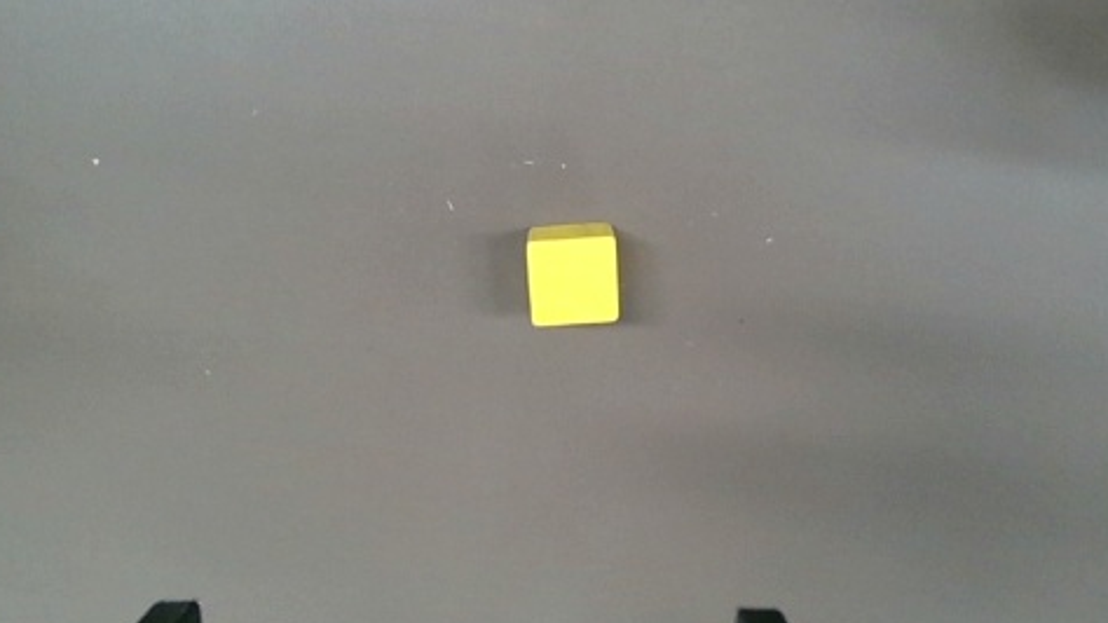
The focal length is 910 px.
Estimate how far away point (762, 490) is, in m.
0.583
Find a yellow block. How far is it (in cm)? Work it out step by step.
Pixel: (570, 261)
Endpoints: (570, 226), (575, 324)
Size in pixels = √((575 − 570)² + (324 − 226)²) = 98 px
Actual size ≈ 5.5 cm
Distance = focal length × actual size ÷ size in pixels = 910 × 5.5 ÷ 98 = 51.1 cm
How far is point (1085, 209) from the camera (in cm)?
52.8
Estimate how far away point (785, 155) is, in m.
0.529
